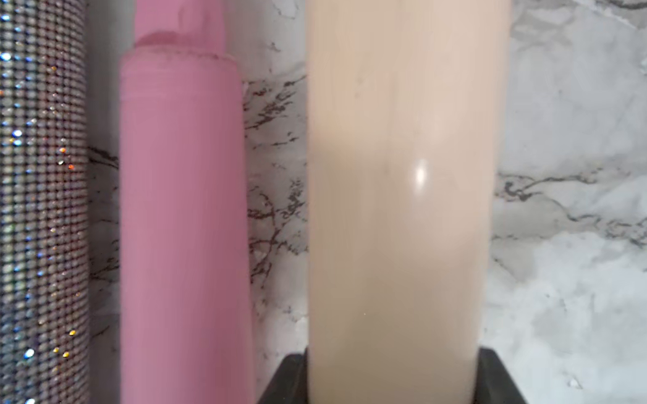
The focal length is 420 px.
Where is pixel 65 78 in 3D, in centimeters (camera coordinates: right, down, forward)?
(-7.3, -3.4, 12.7)

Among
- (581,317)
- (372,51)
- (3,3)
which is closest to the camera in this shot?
(372,51)

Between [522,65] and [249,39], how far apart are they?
3.60 inches

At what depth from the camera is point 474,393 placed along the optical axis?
0.266 ft

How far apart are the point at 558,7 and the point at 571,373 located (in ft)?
0.376

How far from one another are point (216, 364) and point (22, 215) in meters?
0.064

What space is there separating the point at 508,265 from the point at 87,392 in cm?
13.7

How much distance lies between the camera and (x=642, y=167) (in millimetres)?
127

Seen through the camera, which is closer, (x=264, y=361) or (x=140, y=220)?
(x=140, y=220)

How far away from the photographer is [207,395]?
0.114 meters

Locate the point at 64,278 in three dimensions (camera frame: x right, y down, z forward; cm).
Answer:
(-7.2, 1.9, 13.2)

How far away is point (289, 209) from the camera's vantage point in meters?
0.142

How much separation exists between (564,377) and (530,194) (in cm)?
5.8

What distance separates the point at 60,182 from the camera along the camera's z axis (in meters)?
0.130

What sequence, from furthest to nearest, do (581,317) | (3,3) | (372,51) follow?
(581,317) → (3,3) → (372,51)

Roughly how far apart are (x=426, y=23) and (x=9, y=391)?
137 mm

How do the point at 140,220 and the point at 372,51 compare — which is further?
the point at 140,220

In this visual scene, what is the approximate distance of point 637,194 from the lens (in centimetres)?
12.8

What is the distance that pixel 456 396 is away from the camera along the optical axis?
0.076 metres

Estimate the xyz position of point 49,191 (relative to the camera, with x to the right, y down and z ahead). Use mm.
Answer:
(-75, -4, 127)

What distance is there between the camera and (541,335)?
0.450ft

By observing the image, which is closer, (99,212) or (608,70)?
(608,70)

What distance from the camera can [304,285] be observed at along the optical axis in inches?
5.68
